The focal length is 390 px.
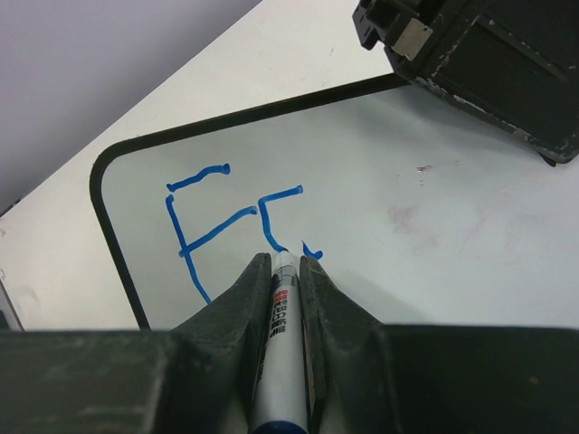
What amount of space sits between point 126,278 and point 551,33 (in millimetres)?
206

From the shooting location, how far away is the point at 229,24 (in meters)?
0.683

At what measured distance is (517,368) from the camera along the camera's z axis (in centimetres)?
3.1

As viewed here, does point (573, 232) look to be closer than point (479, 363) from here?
No

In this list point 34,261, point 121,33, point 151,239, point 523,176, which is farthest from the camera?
point 121,33

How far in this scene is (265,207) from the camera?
182 mm

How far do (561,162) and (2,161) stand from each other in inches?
25.97

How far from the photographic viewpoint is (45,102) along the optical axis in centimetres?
55.5

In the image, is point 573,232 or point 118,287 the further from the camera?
point 118,287

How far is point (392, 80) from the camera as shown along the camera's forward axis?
6.28 inches

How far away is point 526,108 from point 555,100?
1.1 cm

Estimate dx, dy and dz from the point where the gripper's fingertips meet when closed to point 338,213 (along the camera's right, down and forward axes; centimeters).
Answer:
(2.4, -1.9, 2.9)

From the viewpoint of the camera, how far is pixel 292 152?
174 millimetres

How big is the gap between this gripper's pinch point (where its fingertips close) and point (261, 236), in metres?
0.039

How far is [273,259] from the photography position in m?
0.185

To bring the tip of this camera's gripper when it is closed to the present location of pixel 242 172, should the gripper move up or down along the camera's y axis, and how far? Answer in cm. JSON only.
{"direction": "up", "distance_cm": 3.8}

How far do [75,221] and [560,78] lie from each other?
52.6 cm

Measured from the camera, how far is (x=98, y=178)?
0.619 feet

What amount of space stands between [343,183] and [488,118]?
0.063 m

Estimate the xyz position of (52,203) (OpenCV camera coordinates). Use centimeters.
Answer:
(-32.2, -1.8, 53.3)

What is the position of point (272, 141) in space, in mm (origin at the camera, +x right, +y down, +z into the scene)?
(-7, -33, 174)

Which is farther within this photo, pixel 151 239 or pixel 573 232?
pixel 151 239

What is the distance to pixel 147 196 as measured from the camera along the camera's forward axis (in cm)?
18.8

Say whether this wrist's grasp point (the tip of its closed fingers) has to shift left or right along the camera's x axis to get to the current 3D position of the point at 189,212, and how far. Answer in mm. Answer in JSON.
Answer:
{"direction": "left", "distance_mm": 46}

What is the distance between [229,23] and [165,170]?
593 millimetres

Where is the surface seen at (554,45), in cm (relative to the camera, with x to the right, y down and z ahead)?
(8.5, -5.5, 12.4)

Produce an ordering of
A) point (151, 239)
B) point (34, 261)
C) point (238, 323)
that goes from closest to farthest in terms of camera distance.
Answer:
point (238, 323), point (151, 239), point (34, 261)
